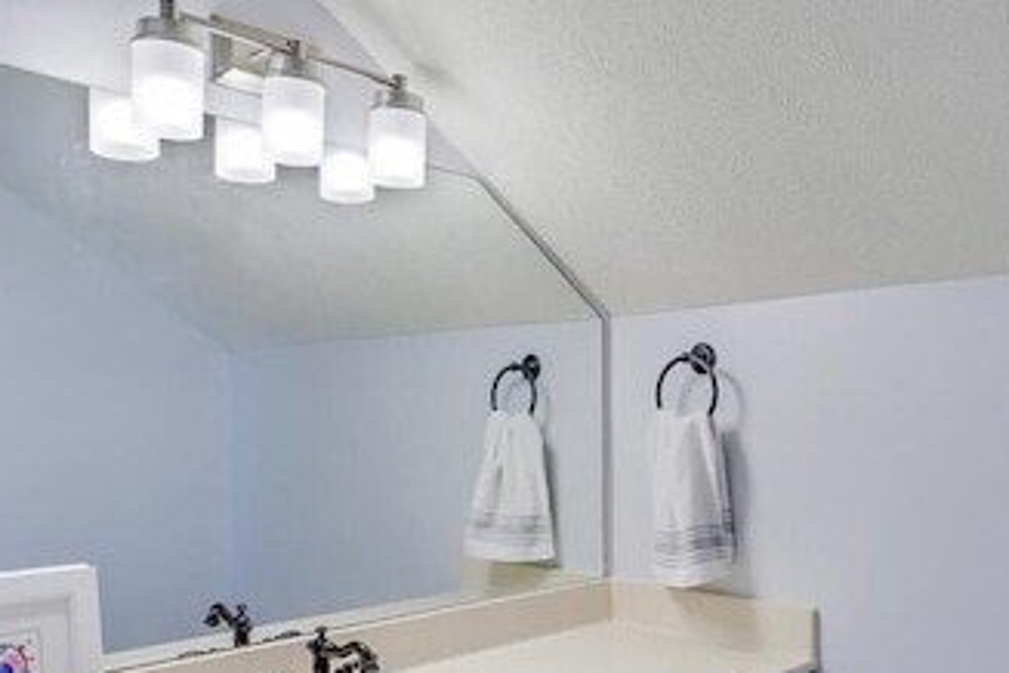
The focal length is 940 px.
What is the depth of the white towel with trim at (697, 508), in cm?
185.0
